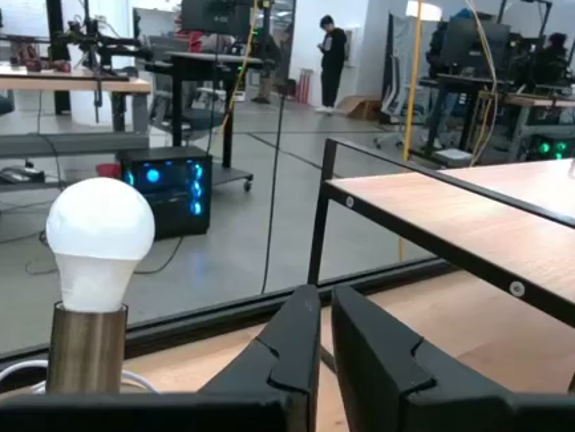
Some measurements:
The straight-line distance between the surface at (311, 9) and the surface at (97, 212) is 530 cm.
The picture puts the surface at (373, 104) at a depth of 512 cm.
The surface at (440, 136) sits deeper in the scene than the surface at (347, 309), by 393 cm.
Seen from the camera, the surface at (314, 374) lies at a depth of 7 cm.
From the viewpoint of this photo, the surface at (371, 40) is 497 cm away.
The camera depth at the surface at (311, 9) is 497 cm.
